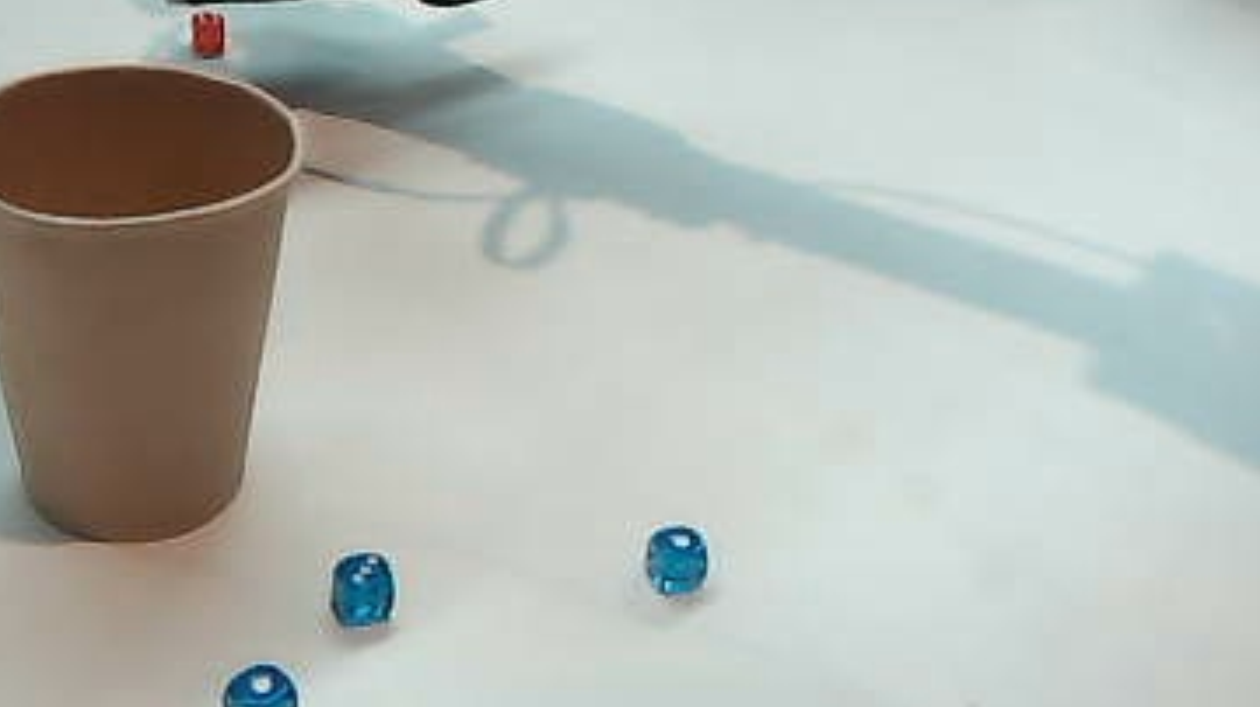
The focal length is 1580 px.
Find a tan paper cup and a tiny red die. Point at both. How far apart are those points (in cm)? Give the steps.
Tan paper cup: at (124, 302), depth: about 32.7 cm
Tiny red die: at (208, 36), depth: about 60.6 cm
Offset across the image: about 10.8 cm
Depth offset = 60.6 - 32.7 = 27.9 cm
Total distance = sqrt(offset across the image^2 + depth offset^2) = sqrt(10.8^2 + 27.9^2) = 29.9 cm
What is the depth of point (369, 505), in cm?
39.4
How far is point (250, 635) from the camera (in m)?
0.354
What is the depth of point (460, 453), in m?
0.416
